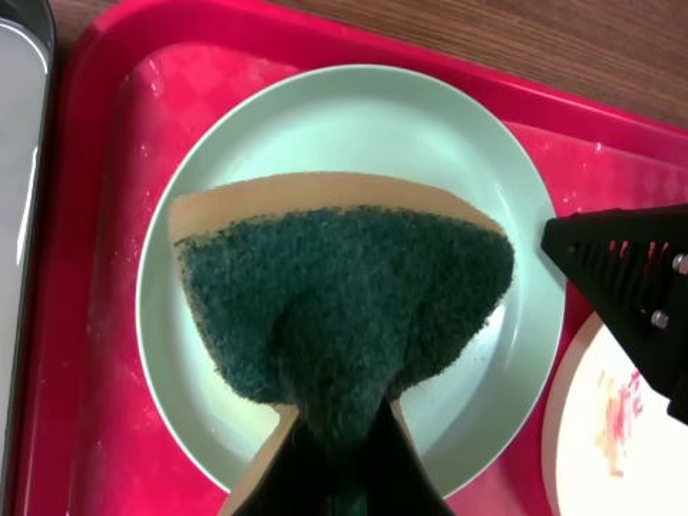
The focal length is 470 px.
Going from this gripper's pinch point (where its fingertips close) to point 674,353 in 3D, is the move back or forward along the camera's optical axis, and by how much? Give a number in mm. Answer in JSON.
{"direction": "forward", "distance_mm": 54}

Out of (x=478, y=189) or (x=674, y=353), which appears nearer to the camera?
(x=674, y=353)

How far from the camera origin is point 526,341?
0.739 ft

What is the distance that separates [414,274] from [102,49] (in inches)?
5.74

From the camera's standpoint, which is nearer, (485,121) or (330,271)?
(330,271)

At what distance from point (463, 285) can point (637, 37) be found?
264mm

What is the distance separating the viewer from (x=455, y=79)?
0.205 metres

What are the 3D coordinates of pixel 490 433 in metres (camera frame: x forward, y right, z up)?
(0.218, 0.070, -0.083)

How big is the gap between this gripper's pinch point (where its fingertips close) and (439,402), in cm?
13.9

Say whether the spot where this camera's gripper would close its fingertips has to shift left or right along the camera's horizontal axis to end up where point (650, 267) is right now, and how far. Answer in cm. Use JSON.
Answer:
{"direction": "right", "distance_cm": 11.2}

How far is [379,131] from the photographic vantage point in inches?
8.01

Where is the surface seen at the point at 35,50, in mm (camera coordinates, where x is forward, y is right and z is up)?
(162, -108, 72)

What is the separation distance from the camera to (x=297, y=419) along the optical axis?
0.080 m

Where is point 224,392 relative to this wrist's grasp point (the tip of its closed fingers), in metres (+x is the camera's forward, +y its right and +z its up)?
(0.093, -0.048, -0.020)

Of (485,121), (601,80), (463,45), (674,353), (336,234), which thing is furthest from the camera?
(601,80)

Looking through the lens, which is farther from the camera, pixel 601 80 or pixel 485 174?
pixel 601 80

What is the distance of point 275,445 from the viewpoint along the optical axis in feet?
0.245

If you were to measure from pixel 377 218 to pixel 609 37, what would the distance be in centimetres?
25.6

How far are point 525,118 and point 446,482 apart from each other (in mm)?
177

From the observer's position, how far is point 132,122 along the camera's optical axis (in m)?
0.175

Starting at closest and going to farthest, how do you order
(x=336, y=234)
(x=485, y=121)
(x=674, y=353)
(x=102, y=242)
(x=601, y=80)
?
(x=336, y=234), (x=674, y=353), (x=102, y=242), (x=485, y=121), (x=601, y=80)

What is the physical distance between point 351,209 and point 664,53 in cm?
29.2

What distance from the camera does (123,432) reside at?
0.179 m

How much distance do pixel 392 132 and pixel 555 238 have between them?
0.085 meters

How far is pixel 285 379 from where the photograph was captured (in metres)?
0.079

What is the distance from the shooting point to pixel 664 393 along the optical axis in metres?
0.153

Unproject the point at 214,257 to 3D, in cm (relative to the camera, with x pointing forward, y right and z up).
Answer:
(7.0, -1.9, 0.0)
